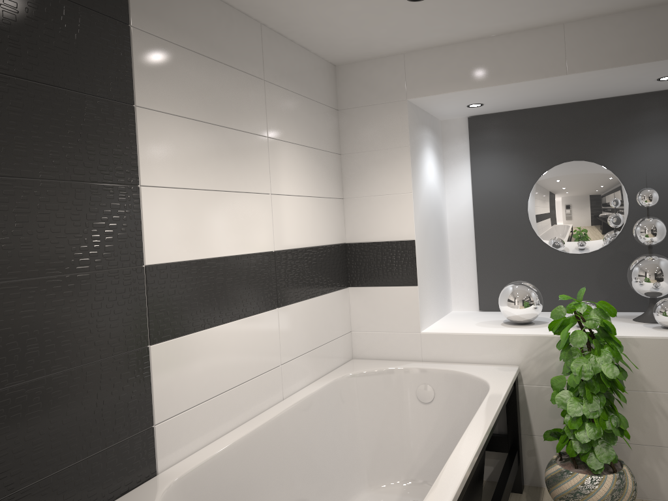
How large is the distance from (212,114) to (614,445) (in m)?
2.64

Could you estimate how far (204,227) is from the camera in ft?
7.67

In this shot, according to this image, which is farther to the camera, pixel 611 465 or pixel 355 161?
pixel 355 161

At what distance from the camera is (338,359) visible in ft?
11.3

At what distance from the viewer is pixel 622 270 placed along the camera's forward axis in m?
3.75

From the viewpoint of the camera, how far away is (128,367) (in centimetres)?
192

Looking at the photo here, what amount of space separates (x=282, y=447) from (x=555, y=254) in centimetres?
232

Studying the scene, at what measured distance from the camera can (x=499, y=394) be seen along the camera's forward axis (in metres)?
2.71

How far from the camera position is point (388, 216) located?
139 inches

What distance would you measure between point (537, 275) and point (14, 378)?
330 centimetres

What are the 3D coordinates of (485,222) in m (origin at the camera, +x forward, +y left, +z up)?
(4.10, -1.07, 0.07)

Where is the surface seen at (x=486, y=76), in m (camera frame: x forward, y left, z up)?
(3.27, -0.86, 0.87)

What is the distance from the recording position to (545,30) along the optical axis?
10.3 ft

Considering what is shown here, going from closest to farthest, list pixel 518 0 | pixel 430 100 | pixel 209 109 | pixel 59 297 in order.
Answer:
pixel 59 297 → pixel 209 109 → pixel 518 0 → pixel 430 100

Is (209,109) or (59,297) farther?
(209,109)

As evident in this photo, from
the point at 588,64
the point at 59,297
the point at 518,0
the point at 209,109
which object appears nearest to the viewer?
the point at 59,297

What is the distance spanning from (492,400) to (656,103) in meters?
2.28

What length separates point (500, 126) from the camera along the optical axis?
4038 mm

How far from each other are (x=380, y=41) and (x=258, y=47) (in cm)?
79

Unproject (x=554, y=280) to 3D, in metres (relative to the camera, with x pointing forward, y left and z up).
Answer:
(3.92, -1.50, -0.33)

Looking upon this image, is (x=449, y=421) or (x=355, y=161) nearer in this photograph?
(x=449, y=421)

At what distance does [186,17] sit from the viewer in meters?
2.30

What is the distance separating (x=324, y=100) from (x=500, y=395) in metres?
1.92
